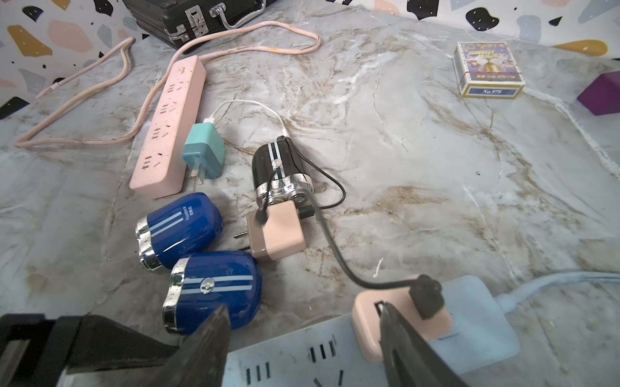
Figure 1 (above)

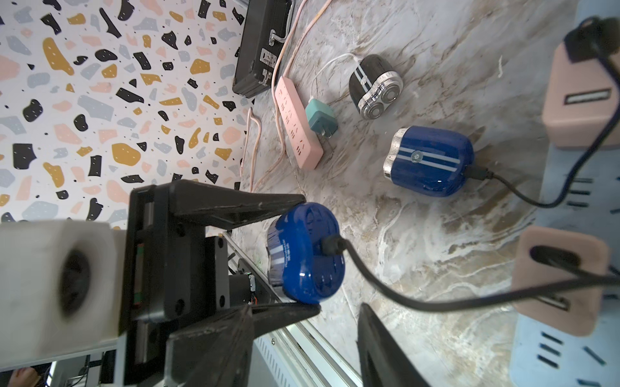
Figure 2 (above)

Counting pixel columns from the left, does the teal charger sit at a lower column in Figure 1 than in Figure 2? yes
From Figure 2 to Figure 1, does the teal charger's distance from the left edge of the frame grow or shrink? shrink
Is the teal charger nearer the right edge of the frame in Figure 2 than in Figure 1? yes
